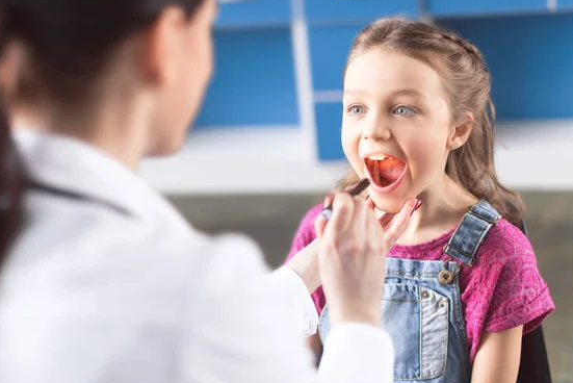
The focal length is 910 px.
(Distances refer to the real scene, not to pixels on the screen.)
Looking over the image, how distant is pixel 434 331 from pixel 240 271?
62 cm

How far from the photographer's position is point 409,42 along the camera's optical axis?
1282 mm

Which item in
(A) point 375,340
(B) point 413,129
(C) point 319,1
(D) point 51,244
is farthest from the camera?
(C) point 319,1

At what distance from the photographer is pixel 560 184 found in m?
3.28

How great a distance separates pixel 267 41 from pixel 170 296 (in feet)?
10.4

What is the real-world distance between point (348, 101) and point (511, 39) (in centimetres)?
238

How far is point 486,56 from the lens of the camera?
3603mm

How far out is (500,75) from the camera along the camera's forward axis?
3566mm

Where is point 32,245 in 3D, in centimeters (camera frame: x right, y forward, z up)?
(-19, 67, -4)

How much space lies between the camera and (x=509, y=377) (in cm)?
120

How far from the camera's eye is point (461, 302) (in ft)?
4.11

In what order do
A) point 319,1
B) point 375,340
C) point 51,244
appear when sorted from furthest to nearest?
point 319,1 → point 375,340 → point 51,244

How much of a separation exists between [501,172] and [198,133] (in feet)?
4.30

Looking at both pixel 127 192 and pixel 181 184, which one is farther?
pixel 181 184

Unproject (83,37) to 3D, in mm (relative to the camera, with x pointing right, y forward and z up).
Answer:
(-152, 683, 115)

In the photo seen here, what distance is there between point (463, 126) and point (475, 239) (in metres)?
0.18

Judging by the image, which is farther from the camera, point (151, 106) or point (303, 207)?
point (303, 207)

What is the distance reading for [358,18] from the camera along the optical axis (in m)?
3.26

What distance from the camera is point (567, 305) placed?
101 inches

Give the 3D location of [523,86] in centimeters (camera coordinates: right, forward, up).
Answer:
(92, 355, 41)

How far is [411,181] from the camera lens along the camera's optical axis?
1.30m

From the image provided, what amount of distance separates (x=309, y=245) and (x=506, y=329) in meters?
0.29
